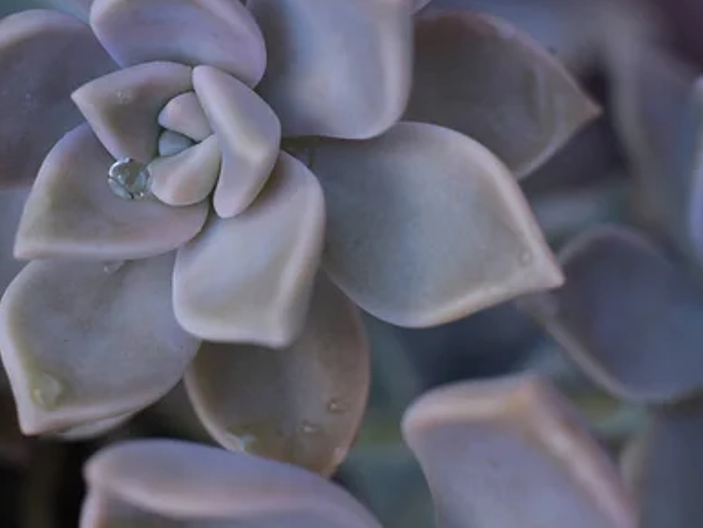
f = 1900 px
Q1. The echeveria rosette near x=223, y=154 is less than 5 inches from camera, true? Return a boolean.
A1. false

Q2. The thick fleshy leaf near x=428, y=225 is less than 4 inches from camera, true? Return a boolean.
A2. false

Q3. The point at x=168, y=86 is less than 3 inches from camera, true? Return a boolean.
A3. false

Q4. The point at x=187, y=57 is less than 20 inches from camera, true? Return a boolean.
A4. true

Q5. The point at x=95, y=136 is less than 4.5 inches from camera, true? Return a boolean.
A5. false

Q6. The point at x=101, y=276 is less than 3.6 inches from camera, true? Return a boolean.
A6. false

